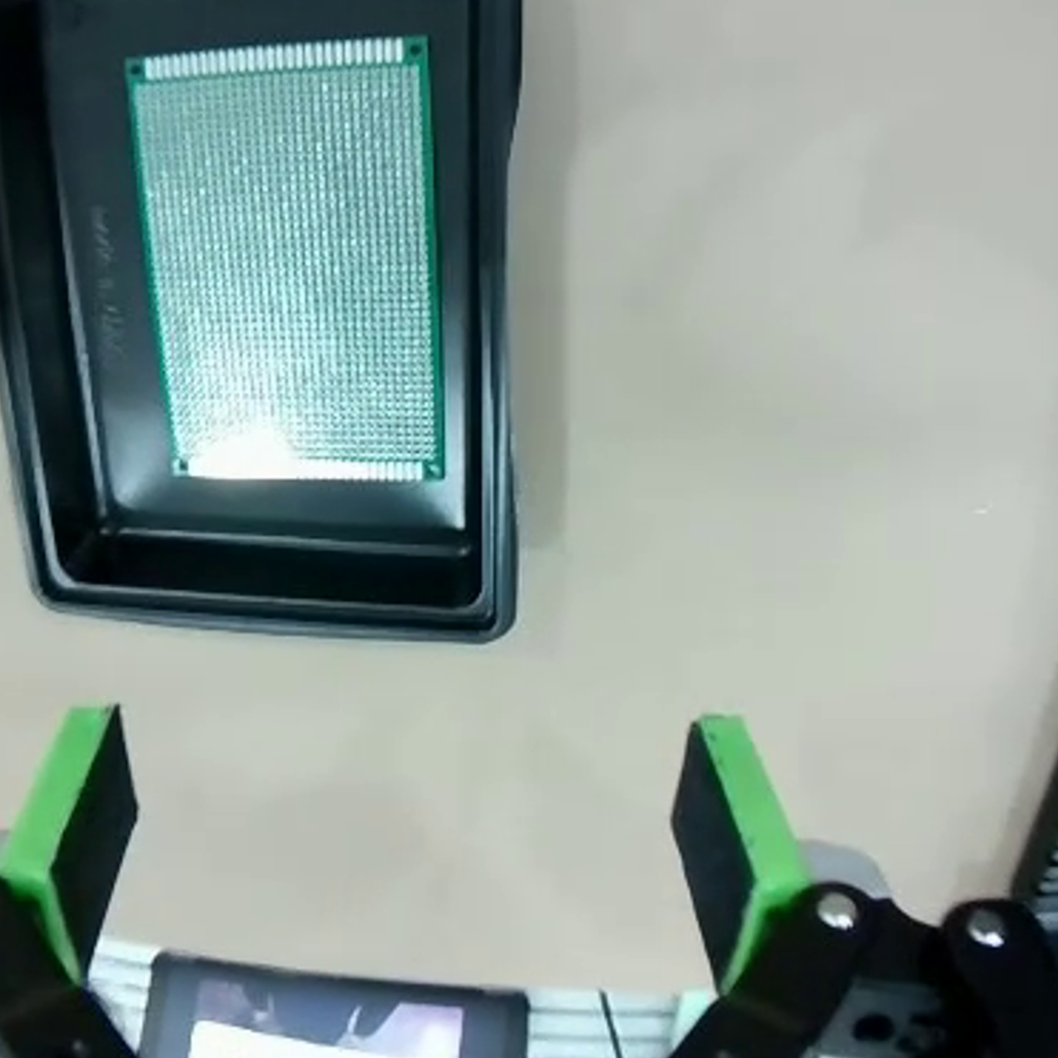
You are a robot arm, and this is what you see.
* **the board distance from lens:** 26.6 cm.
* **the board physical width:** 7.9 cm.
* **the board size along longest axis:** 12.0 cm.
